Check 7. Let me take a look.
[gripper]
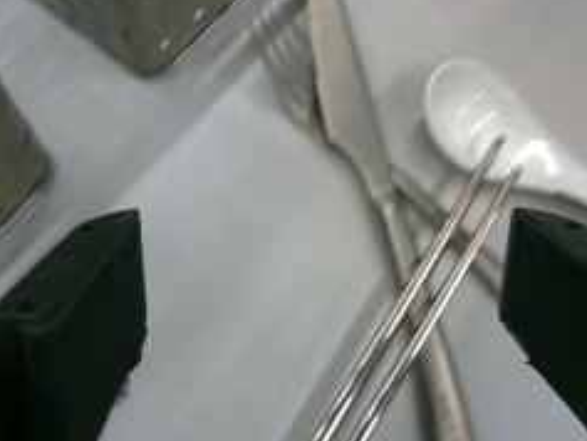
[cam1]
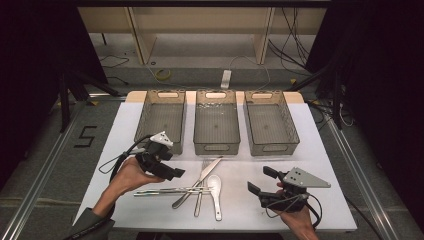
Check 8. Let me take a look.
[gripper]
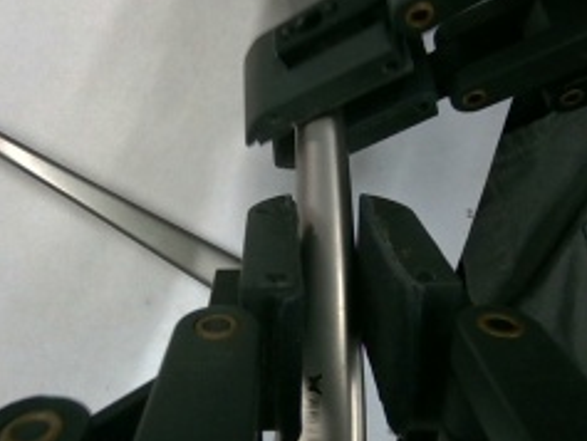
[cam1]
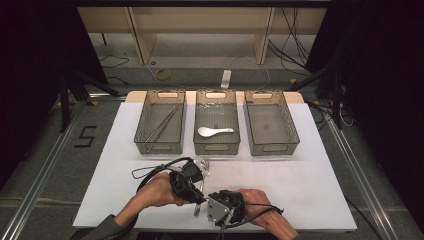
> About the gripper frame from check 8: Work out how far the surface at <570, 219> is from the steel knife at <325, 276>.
The actual distance between the surface at <570, 219> and the steel knife at <325, 276> is close to 19.8cm.
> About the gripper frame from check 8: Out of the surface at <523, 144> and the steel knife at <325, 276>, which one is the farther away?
Between the surface at <523, 144> and the steel knife at <325, 276>, the object deeper in the scene is the surface at <523, 144>.
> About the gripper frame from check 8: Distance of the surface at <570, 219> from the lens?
The camera is separated from the surface at <570, 219> by 24.7cm.
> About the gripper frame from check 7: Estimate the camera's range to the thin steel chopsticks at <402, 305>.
The distance from the camera to the thin steel chopsticks at <402, 305> is 20.3cm.
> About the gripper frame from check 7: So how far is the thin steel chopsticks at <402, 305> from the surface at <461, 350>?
The surface at <461, 350> lies at a distance from the thin steel chopsticks at <402, 305> of about 2.8cm.
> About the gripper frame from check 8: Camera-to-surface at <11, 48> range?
The range from the camera to the surface at <11, 48> is 14.6cm.
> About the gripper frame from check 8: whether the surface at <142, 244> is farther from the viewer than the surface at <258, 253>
yep
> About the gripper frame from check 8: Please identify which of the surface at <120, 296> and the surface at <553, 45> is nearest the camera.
Of the surface at <120, 296> and the surface at <553, 45>, the lower depth value goes to the surface at <553, 45>.
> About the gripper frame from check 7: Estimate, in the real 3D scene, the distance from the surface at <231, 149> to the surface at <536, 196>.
The surface at <231, 149> and the surface at <536, 196> sit about 12.7cm from each other.
